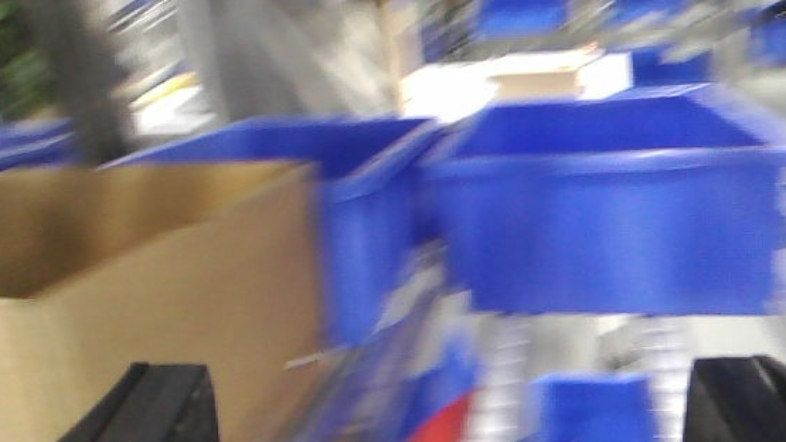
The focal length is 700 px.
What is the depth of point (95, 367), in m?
0.345
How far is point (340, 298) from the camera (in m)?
0.666
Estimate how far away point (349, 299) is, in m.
0.668
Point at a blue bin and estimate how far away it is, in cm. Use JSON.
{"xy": [630, 201], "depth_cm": 66.7}
